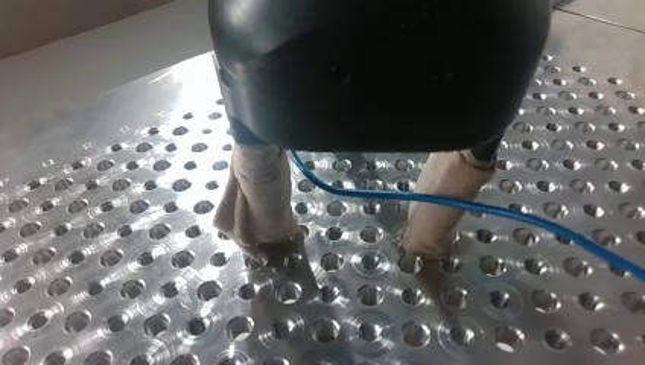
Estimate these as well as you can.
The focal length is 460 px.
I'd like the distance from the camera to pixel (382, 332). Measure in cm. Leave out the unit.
14.7
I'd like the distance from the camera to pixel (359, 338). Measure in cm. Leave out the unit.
14.6
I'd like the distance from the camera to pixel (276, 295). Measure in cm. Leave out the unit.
16.1
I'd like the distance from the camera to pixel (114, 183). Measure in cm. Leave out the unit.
21.3
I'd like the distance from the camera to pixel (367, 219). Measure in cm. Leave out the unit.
18.5
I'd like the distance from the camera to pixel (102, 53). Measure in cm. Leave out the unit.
32.1
